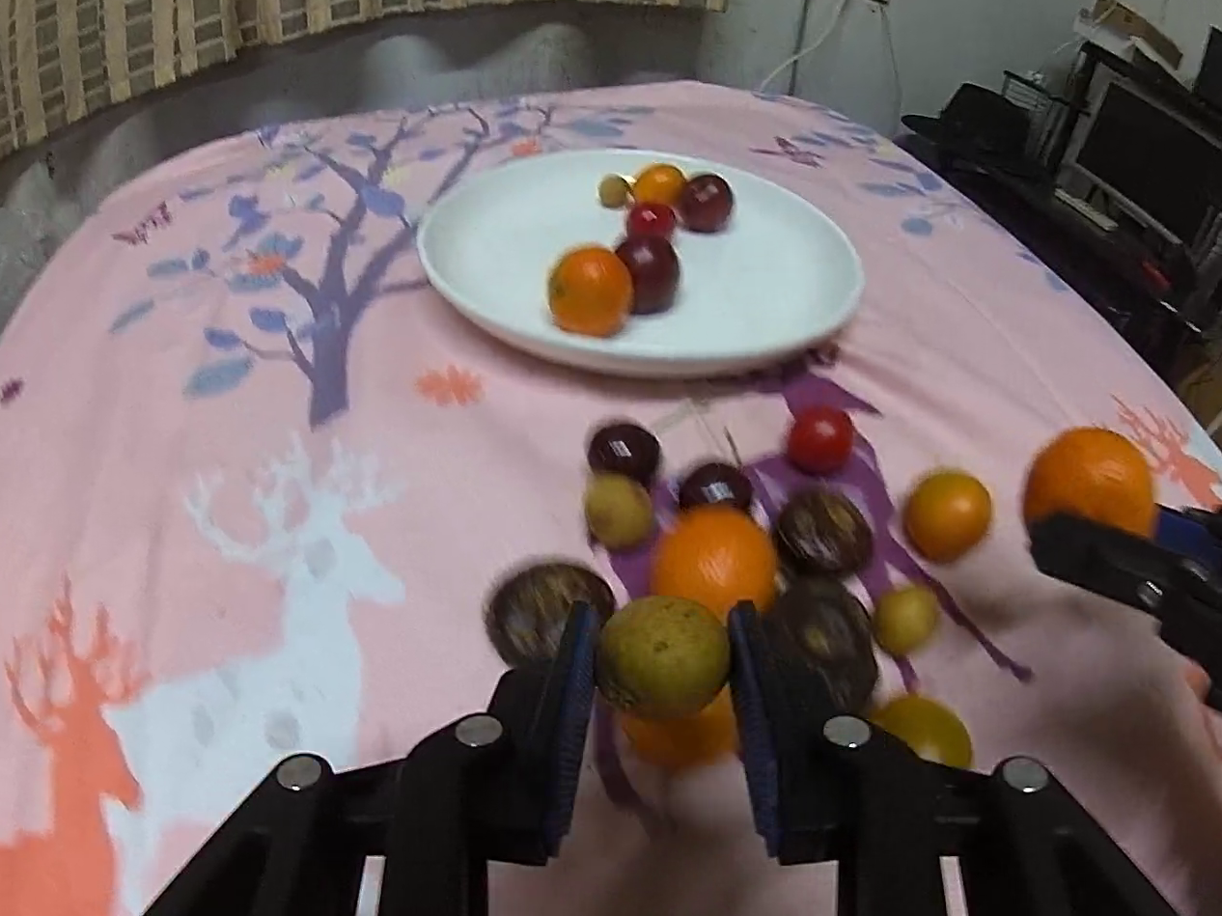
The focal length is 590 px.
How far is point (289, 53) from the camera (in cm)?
65.4
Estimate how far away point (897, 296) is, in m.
0.36
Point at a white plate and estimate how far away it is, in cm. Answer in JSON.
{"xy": [772, 285], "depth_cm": 34.4}
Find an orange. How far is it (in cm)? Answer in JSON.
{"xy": [1089, 472], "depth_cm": 13.1}
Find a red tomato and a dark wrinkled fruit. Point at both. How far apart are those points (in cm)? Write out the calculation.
Red tomato: at (820, 437), depth ≈ 24.6 cm
Dark wrinkled fruit: at (531, 603), depth ≈ 18.1 cm
Offset across the image ≈ 12.2 cm
Depth offset = 24.6 - 18.1 = 6.5 cm
Straight-line distance = √(offset across the image² + depth offset²) = √(12.2² + 6.5²) = 13.8 cm
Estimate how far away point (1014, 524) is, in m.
0.25
